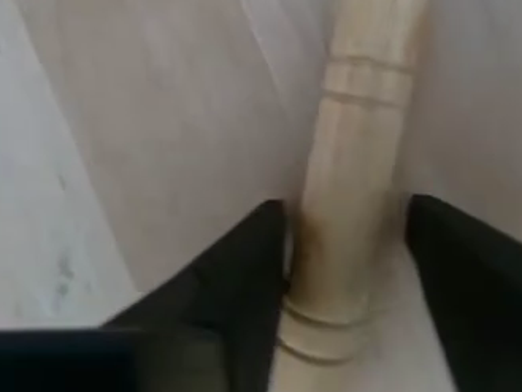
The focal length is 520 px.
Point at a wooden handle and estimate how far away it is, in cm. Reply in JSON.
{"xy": [383, 0], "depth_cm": 8.1}
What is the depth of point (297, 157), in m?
0.090
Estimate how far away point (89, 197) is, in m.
0.096
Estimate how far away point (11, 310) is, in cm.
9.9
